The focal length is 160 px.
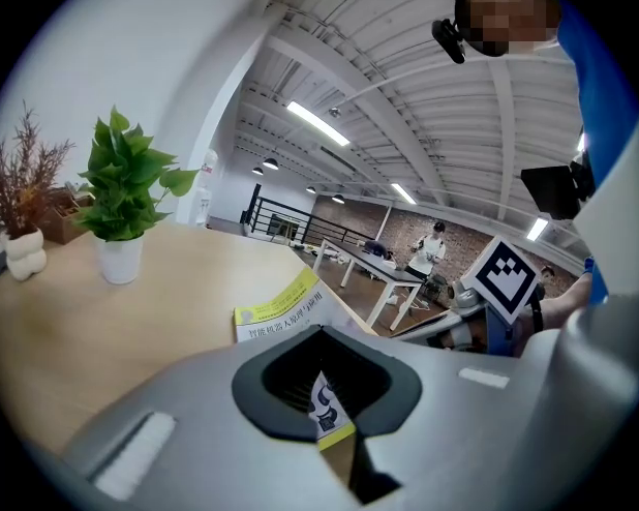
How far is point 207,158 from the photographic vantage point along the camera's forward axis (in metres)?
1.36

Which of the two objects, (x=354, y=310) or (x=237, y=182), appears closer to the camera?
(x=354, y=310)

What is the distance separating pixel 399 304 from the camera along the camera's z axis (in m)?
2.87

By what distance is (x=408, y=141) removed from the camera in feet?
6.55

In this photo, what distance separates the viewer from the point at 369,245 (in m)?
3.85

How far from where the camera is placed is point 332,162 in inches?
159.77

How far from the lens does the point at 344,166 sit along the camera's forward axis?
3996 millimetres

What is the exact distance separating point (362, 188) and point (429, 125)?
352.4 centimetres

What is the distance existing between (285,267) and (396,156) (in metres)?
3.80

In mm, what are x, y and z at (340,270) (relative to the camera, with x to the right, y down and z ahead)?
(504, 358, 3679)

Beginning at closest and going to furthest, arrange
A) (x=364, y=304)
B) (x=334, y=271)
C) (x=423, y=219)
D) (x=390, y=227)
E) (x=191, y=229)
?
(x=191, y=229) < (x=364, y=304) < (x=334, y=271) < (x=423, y=219) < (x=390, y=227)

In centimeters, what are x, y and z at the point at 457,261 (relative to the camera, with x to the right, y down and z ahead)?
(376.7, 18.5, 345.8)

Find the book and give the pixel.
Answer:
(278, 313)

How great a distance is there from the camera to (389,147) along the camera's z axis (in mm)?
2756

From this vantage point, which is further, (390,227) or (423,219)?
(390,227)

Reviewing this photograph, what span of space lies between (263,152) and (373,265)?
17.771ft

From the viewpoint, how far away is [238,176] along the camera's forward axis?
460.4 centimetres

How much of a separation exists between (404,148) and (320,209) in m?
3.85
